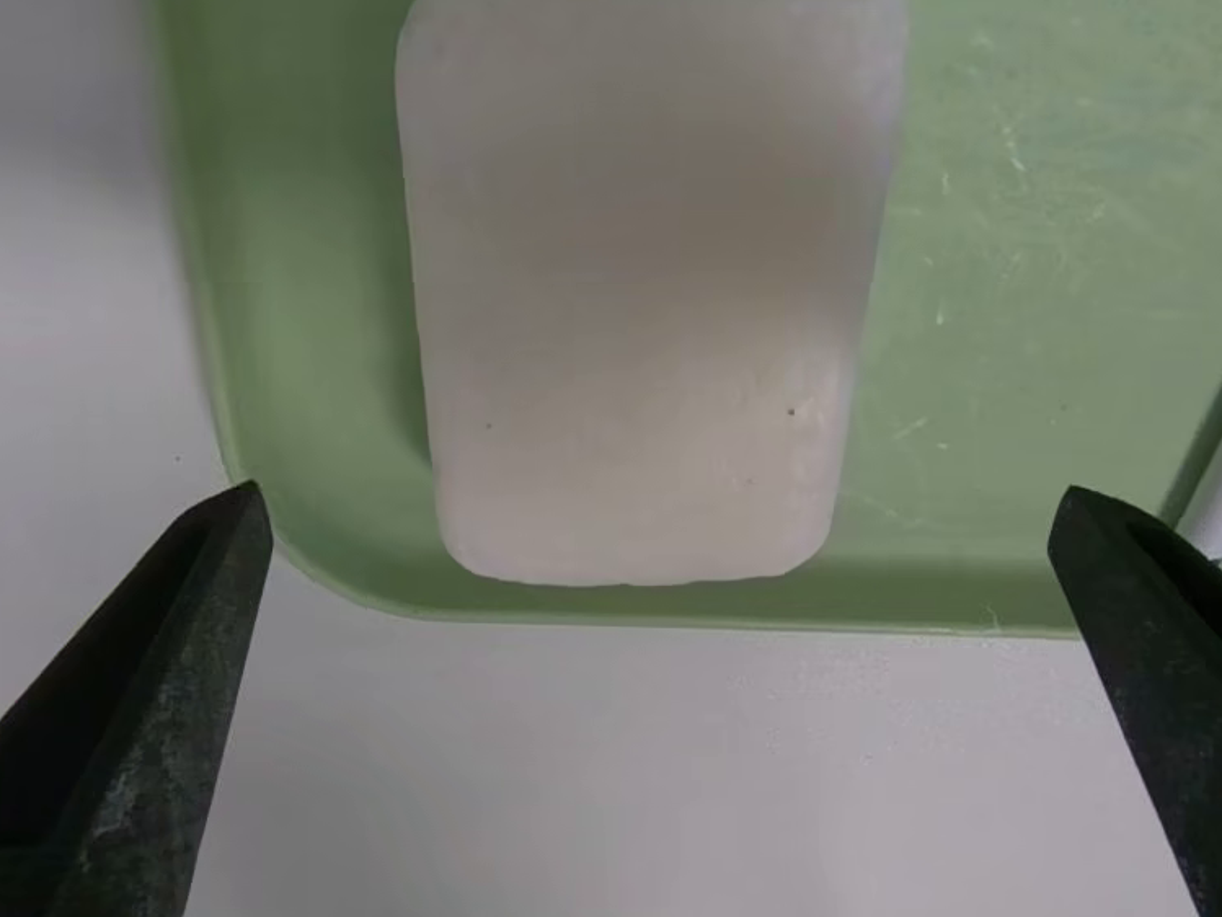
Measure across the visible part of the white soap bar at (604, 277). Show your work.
True span ≈ 5.8 cm
Endpoints: (413, 277), (870, 277)
Span in the image = 870 - 413 = 457 px
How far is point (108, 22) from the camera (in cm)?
14.2
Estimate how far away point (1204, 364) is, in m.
0.17
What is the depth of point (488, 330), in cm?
13.7
